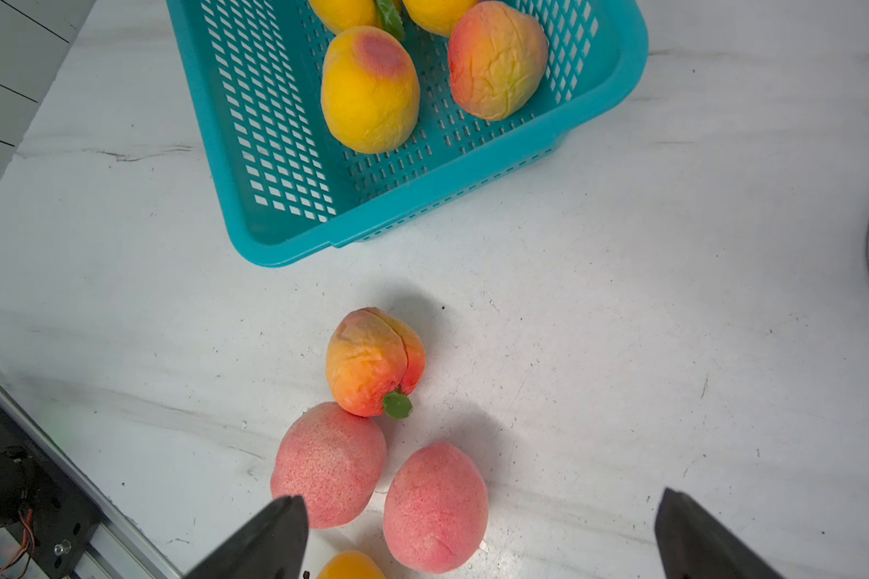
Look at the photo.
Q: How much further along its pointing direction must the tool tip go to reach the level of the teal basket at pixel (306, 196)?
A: 23.0 centimeters
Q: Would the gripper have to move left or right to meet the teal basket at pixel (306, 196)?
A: left
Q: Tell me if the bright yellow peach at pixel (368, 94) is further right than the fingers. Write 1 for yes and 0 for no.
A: 0
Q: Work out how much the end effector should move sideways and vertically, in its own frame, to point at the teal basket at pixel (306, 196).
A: left by 13.6 centimeters and up by 3.2 centimeters
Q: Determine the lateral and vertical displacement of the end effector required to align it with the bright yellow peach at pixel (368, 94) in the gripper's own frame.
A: left by 7.9 centimeters and up by 9.7 centimeters
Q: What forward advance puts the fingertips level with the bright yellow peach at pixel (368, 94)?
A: 23.0 centimeters
